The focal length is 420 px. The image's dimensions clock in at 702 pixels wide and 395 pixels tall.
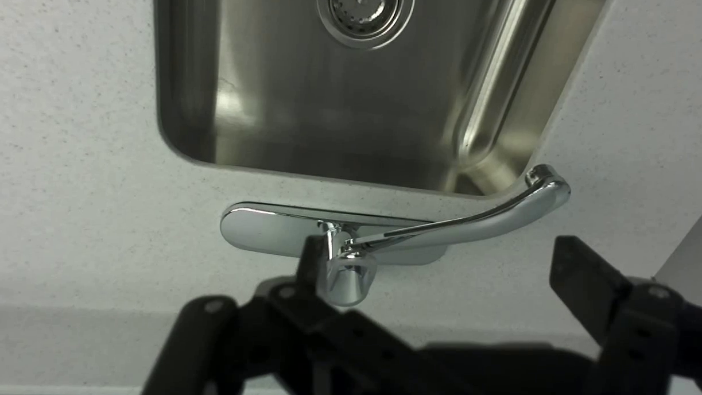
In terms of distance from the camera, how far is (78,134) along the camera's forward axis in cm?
38.9

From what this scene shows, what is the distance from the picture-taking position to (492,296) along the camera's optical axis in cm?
56.2

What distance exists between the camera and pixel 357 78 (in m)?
0.554

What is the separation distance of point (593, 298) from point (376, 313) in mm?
447

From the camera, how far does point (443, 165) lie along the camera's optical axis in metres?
0.591

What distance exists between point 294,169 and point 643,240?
451mm

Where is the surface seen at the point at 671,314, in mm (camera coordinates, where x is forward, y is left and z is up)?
(104, -80, -29)

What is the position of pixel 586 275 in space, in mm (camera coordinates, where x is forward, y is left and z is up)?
(134, -76, -25)

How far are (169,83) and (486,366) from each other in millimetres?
455

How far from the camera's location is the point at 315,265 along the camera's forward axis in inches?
5.16

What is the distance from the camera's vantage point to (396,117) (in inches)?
23.00

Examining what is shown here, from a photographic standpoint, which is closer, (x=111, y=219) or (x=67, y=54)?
(x=67, y=54)

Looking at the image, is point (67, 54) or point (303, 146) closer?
point (67, 54)

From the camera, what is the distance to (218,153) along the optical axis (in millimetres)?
462

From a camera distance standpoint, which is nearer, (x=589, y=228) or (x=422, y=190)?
(x=422, y=190)

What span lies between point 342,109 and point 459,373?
0.509 metres

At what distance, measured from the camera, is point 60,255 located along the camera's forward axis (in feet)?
1.507

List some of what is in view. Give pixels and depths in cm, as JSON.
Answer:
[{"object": "faucet", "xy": [474, 228], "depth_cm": 33.0}]
